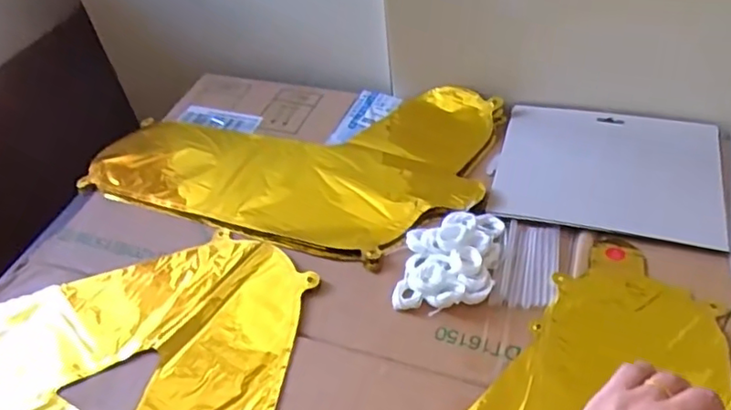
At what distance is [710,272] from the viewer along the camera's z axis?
1.563ft

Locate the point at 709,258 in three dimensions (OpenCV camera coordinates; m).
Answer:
(0.275, 0.043, 0.487)

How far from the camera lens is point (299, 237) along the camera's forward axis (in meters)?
0.540

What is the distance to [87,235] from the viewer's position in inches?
22.99

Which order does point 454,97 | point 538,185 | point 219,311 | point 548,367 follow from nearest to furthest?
1. point 548,367
2. point 219,311
3. point 538,185
4. point 454,97

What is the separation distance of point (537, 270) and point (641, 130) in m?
0.219

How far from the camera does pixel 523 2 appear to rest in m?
0.688

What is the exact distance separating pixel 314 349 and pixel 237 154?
25.7cm

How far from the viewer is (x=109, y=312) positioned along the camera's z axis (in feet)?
1.652

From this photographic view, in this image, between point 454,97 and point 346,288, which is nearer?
point 346,288

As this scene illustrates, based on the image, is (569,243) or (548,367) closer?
(548,367)

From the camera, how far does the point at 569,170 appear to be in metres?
0.577

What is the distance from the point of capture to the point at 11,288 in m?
0.534

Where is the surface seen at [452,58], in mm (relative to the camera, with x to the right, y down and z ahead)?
(95, -161, 670)

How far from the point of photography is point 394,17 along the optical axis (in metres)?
0.636

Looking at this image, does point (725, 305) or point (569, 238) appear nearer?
point (725, 305)

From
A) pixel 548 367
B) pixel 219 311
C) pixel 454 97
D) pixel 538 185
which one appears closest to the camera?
pixel 548 367

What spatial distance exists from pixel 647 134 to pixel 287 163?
0.359 m

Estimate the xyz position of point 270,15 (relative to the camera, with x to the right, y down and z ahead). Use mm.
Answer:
(-135, -269, 859)

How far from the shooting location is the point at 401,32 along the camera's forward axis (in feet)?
2.110

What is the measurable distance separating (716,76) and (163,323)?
2.060 ft

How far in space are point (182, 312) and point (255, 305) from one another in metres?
0.059

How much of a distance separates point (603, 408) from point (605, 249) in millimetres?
176
